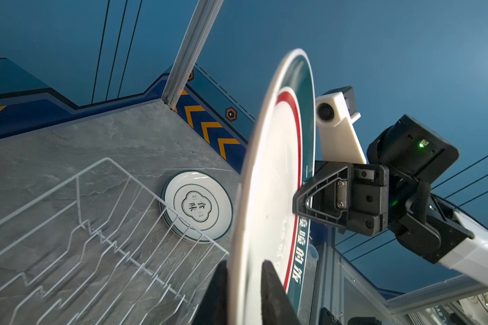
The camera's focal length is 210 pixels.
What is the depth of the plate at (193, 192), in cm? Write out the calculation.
Real span ≈ 16.6 cm
Edge pixels: (196, 171), (196, 240)
Span in the image = 240 - 171 = 69 px
Depth = focal length · real span / span in the image = 210 · 16.6 / 69 = 50.5 cm
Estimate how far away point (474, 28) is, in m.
0.42
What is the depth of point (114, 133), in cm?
52.6
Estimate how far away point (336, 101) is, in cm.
22.3
